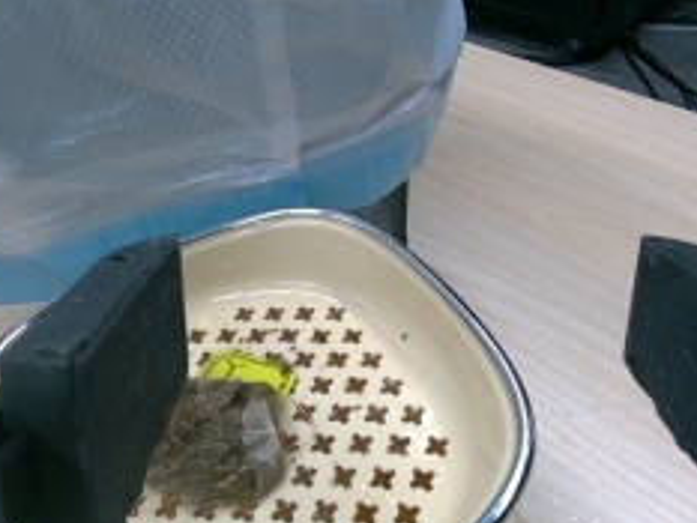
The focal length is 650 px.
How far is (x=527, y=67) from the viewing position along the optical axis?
0.562m

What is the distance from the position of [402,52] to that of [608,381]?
194mm

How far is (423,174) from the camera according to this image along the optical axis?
0.461 meters

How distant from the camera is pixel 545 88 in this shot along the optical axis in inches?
20.98

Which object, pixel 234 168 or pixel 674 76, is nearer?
pixel 234 168

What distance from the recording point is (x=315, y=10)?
0.659 ft

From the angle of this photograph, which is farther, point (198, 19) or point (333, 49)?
point (333, 49)

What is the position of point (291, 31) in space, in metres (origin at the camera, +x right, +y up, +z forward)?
(-0.018, 0.073, 0.202)

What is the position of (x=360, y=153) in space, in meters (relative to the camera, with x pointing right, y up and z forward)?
(0.005, 0.041, 0.246)

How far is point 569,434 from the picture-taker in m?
0.302

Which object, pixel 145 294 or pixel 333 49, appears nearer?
pixel 145 294

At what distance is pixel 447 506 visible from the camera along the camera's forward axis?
17.6 cm

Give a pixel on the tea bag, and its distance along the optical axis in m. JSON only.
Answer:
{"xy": [225, 431], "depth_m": 0.188}

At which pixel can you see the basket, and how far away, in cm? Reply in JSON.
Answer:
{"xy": [465, 363], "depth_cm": 18.9}

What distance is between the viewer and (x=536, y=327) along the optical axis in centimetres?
35.1

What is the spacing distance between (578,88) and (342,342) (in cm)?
39.9

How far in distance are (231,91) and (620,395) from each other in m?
0.232

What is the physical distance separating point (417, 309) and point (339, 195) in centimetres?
6.3

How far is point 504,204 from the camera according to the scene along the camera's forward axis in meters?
0.427
